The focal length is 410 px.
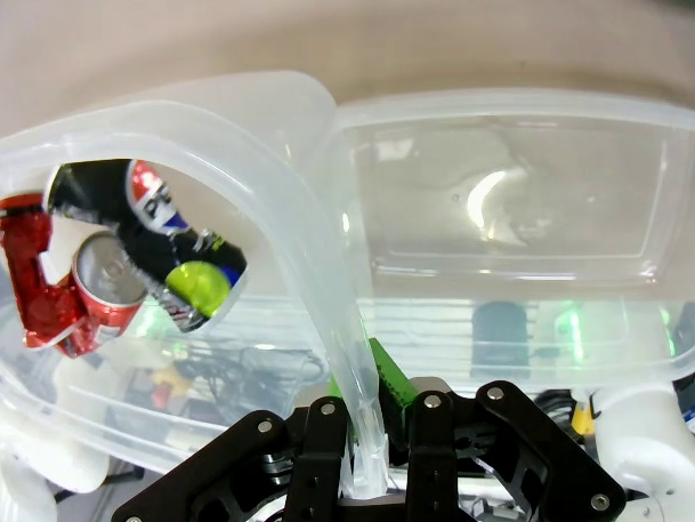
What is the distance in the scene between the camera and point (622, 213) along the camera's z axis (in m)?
0.280

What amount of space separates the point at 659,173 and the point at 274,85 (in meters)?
0.300

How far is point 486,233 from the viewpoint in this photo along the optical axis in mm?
326

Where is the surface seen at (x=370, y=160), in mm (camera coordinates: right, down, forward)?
(17, -77, 311)

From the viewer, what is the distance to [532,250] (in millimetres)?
325

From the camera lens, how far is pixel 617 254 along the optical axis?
0.996ft

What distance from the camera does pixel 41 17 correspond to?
0.274 metres

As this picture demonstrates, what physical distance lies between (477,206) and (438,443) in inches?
9.90

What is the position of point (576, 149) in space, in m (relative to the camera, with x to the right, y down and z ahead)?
(0.167, -0.082, 0.263)

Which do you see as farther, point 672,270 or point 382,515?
point 672,270

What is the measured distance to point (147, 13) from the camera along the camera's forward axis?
0.868ft

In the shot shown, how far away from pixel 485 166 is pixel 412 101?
0.072 metres

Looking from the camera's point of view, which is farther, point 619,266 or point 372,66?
point 619,266

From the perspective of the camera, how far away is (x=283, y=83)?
0.278 m

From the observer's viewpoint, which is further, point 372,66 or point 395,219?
point 395,219

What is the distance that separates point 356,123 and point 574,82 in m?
0.160

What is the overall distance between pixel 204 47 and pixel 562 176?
28.9cm

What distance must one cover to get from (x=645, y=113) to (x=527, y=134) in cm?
9.4

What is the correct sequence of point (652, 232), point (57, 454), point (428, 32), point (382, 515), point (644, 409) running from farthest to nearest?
point (57, 454) > point (644, 409) > point (652, 232) > point (428, 32) > point (382, 515)

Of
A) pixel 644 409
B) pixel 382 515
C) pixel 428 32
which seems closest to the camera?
pixel 382 515

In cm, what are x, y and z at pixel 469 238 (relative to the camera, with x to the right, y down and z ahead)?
(10.1, -1.9, 33.3)

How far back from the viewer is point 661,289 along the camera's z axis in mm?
311

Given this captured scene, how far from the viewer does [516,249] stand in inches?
12.92
